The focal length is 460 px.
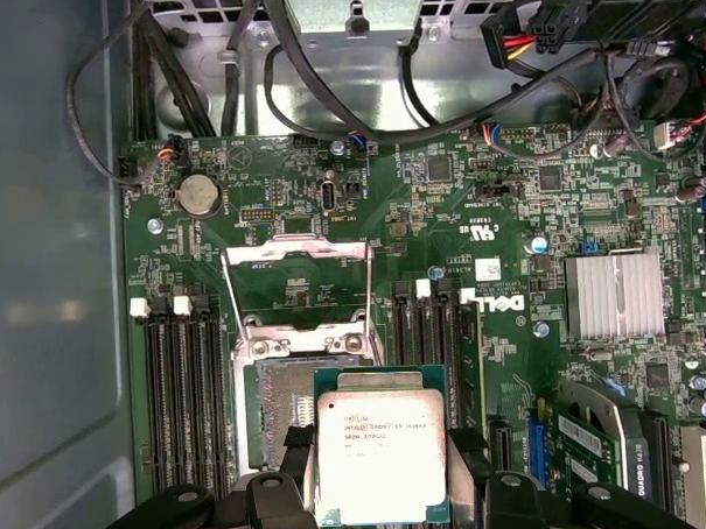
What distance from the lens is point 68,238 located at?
0.627 feet

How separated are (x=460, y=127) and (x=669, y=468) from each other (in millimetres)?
206

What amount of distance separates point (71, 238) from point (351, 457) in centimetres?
14.7

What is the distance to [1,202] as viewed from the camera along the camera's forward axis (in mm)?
153

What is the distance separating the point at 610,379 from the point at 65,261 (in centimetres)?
26.5

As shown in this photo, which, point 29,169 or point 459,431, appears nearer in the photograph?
point 459,431

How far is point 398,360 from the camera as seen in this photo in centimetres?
23.5

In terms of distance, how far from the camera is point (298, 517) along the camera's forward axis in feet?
0.291

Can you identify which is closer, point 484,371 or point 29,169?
point 29,169

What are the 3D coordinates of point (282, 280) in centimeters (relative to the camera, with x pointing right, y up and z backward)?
(-3.6, -0.8, -23.6)

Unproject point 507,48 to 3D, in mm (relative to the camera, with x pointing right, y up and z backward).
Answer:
(69, 97, -206)

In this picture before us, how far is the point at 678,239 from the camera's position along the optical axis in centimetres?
24.2

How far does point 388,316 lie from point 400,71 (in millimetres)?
134

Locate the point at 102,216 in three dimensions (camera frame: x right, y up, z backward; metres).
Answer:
(-0.120, 0.023, -0.219)

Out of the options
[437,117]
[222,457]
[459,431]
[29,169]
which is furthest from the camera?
[437,117]

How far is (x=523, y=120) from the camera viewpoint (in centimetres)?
25.3

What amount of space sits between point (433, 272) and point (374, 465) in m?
0.113

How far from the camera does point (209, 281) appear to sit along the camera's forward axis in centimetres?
23.5

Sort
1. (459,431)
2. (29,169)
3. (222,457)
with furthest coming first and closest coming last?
(222,457) > (29,169) > (459,431)

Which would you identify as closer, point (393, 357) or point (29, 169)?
point (29, 169)

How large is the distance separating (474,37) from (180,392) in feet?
0.810

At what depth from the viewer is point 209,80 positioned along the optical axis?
255 mm

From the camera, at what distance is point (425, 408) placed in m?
0.148
